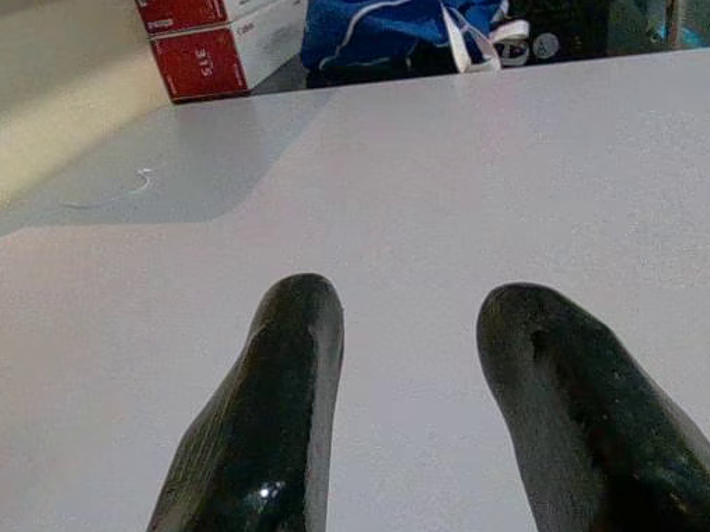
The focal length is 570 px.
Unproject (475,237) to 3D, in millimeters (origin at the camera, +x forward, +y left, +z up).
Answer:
(366, -78, 19)

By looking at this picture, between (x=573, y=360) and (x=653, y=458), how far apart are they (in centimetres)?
1.5

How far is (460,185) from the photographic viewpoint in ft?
1.42

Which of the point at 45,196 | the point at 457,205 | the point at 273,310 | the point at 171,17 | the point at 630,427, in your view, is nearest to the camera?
the point at 630,427

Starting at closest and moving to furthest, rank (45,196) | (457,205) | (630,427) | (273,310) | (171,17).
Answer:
1. (630,427)
2. (273,310)
3. (457,205)
4. (45,196)
5. (171,17)

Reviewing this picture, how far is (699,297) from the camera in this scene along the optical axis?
0.910ft

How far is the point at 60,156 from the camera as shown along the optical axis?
720 millimetres

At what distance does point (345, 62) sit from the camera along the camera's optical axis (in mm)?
845

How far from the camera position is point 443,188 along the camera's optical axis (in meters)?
0.43

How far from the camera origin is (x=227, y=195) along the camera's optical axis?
50.5cm

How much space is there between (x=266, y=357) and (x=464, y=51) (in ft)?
2.44

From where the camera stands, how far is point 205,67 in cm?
84.8

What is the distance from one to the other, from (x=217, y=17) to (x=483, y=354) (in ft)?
2.69

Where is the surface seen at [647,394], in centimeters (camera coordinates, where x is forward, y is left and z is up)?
(6.6, -3.4, -1.5)

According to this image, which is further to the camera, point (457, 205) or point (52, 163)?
point (52, 163)

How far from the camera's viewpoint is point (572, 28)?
94.1 cm

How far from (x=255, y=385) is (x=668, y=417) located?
1.86 inches

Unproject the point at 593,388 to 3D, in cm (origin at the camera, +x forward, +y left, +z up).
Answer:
(6.6, -2.8, -1.5)

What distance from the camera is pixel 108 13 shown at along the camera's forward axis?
78.8 cm

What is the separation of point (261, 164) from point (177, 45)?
0.40 m

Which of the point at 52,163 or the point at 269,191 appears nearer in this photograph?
the point at 269,191

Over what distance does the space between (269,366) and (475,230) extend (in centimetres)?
31.9
